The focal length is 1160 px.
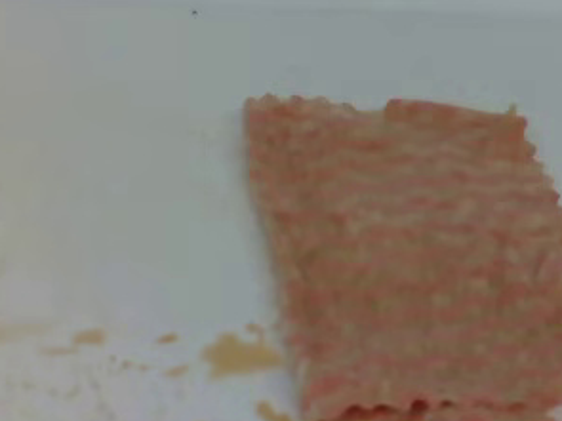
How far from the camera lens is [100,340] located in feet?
1.25

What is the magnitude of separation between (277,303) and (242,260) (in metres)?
0.03

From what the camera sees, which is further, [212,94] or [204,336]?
[212,94]

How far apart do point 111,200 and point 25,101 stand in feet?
0.28

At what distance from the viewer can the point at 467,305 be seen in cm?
38.4

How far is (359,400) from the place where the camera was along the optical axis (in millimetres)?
338

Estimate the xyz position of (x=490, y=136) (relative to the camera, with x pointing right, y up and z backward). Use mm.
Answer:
(86, 31, -475)

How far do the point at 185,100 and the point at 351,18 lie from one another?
11.2 cm

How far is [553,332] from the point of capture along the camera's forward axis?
374mm

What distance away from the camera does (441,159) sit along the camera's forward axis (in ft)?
1.51

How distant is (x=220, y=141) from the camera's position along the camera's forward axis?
48.0 cm

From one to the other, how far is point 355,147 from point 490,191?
5.9cm

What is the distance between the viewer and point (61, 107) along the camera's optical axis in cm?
50.1

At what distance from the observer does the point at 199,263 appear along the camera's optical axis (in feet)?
1.36

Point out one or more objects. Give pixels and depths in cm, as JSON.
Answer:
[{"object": "rag", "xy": [431, 271], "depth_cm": 39.9}]

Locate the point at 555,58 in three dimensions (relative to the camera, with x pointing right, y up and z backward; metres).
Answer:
(0.128, 0.071, -0.540)

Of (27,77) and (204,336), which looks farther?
(27,77)
